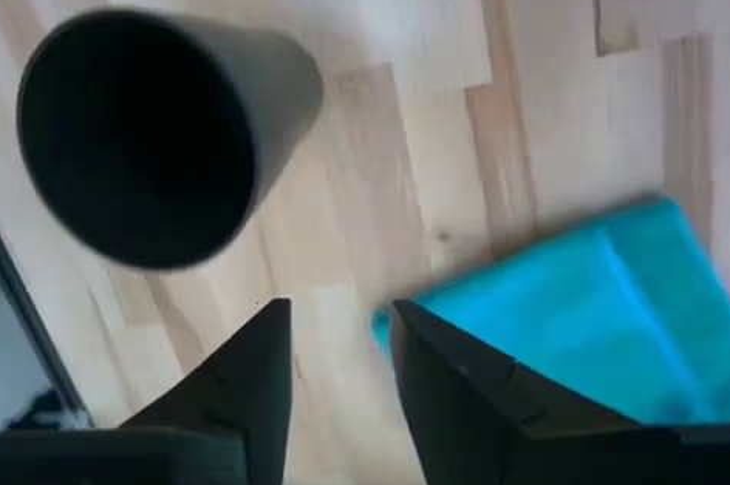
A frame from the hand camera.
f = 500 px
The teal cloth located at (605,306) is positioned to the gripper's right.
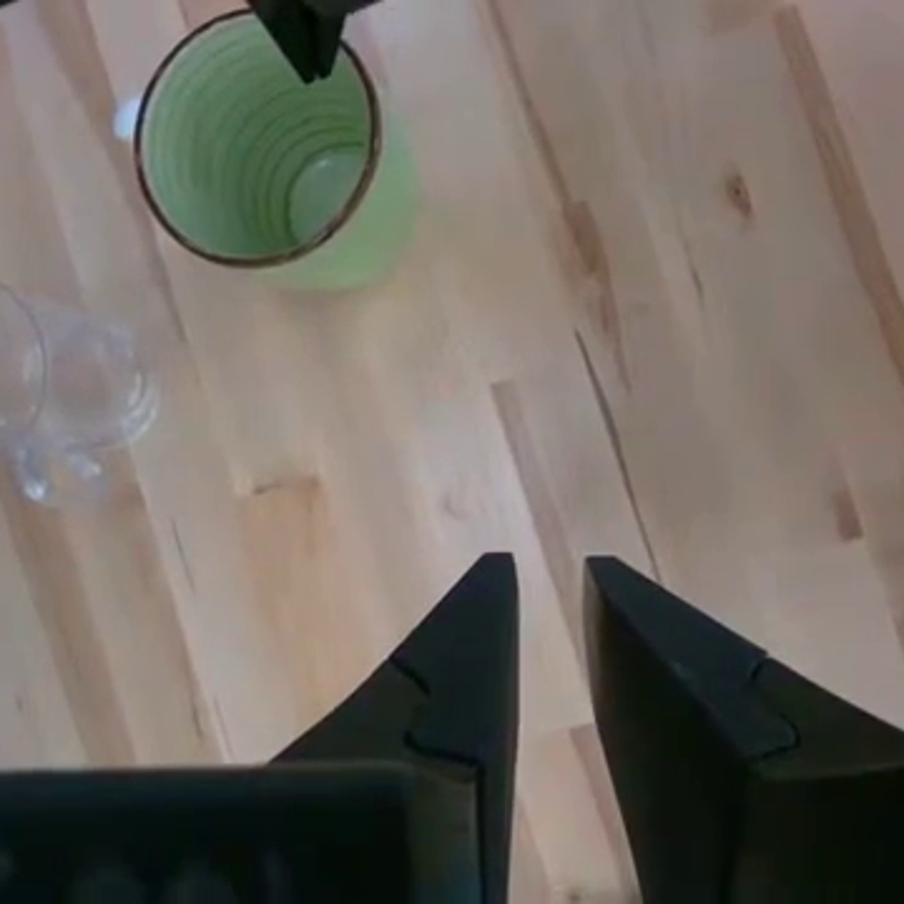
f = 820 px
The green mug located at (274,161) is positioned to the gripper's left.
